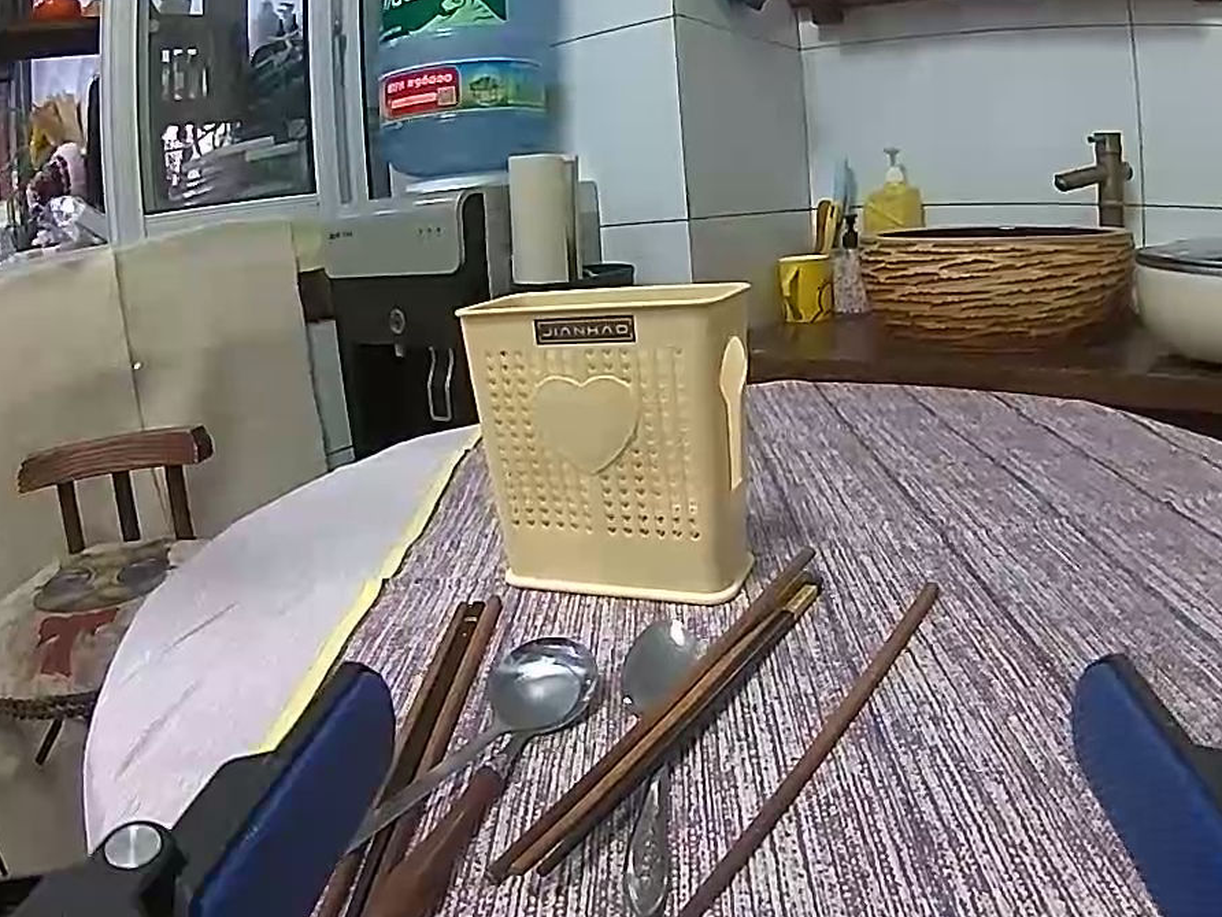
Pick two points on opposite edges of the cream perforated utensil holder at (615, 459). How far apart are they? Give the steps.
True size ≈ 13.7 cm
Edge pixels: (484, 448), (745, 444)
Size in pixels = √((745 − 484)² + (448 − 444)²) = 261 px
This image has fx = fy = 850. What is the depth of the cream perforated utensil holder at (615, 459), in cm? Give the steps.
Depth = focal length × true size ÷ size in pixels = 850 × 13.7 ÷ 261 = 44.6 cm
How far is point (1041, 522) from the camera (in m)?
0.488
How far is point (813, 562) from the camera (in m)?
0.464
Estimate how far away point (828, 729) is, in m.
0.307
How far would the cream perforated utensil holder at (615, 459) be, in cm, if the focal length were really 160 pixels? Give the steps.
Depth = focal length × true size ÷ size in pixels = 160 × 13.7 ÷ 261 = 8.4 cm
